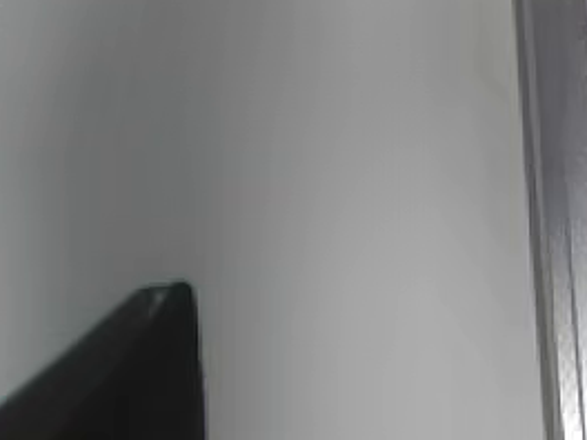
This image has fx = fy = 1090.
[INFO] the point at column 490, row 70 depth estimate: 0.307 metres
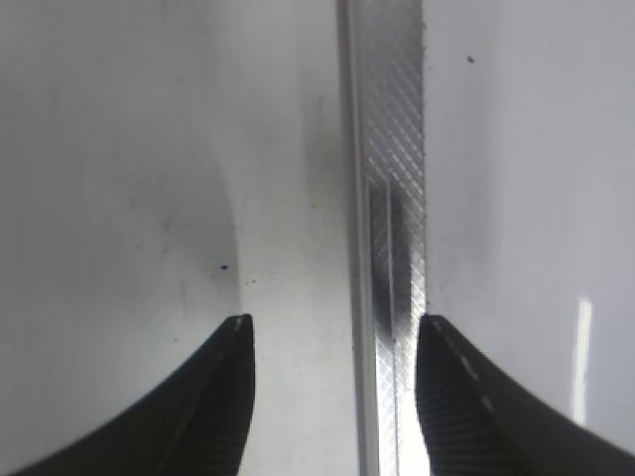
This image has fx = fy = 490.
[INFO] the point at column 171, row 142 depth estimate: 0.131 metres
